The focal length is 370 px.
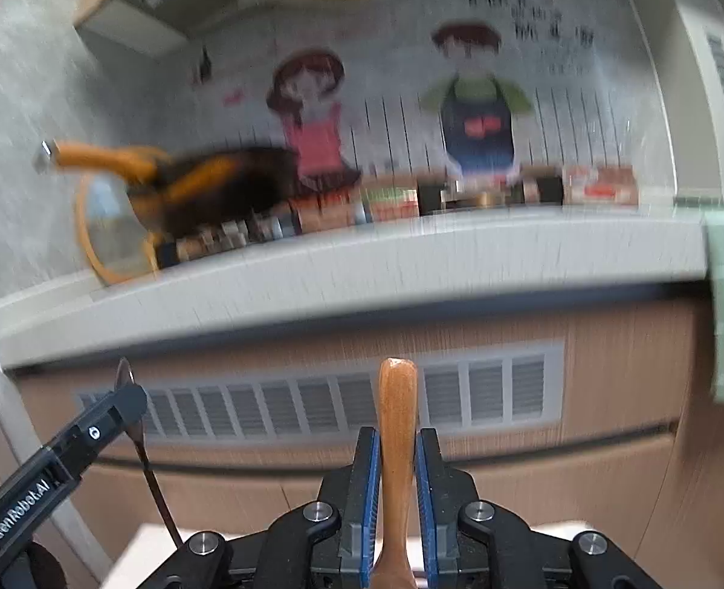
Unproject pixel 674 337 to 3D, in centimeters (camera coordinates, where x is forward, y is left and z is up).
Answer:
(25.8, -29.1, -3.0)

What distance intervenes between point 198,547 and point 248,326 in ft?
0.89

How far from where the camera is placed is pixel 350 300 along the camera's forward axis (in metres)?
0.28

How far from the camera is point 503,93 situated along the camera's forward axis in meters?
0.73

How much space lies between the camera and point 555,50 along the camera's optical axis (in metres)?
0.68

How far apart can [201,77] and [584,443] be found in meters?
1.14

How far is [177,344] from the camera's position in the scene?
0.34m

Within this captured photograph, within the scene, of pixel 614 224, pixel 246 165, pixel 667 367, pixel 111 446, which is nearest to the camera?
pixel 614 224

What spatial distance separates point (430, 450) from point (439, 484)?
1.6 centimetres

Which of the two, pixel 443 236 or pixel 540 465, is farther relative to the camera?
pixel 540 465

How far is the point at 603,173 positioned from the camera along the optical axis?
721mm

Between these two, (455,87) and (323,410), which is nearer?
(323,410)

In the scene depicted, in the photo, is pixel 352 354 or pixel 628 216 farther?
pixel 352 354

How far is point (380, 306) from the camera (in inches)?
11.79

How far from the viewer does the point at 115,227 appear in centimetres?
68.6

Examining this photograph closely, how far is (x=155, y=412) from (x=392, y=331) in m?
0.29

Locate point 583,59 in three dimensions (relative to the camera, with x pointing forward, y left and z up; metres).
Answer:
(0.671, -0.521, 0.613)

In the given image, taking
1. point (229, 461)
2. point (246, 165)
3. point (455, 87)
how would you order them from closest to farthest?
point (229, 461)
point (246, 165)
point (455, 87)

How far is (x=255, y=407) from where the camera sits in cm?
33.7

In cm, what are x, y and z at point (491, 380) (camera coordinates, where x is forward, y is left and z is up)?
(29.5, -10.9, -7.1)

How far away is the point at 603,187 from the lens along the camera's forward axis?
726 millimetres

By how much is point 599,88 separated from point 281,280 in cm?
90.4

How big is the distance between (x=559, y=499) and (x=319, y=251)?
34.2 cm
